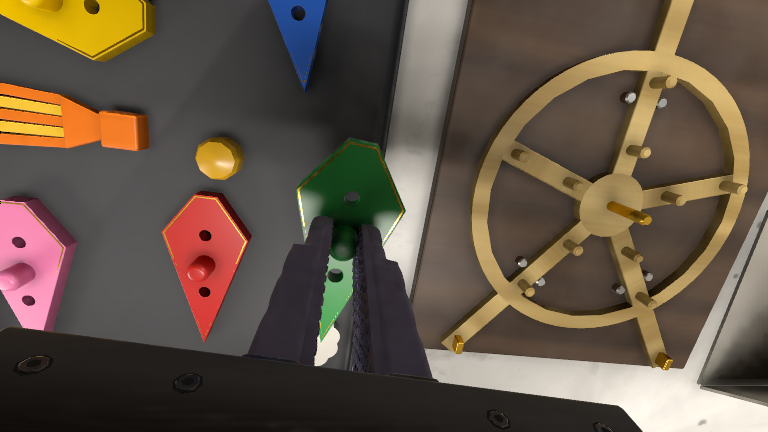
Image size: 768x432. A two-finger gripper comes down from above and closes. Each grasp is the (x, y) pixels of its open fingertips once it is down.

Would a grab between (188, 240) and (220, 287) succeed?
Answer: Yes

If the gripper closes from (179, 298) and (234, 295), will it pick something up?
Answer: No

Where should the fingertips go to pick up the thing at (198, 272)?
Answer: [[182, 249], [224, 279]]

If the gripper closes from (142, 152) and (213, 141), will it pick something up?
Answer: No

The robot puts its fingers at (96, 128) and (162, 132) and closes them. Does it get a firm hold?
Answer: Yes

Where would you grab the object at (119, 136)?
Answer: [[94, 127], [164, 132]]

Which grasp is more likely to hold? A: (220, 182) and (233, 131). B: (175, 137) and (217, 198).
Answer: A

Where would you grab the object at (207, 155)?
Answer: [[204, 123], [242, 187]]

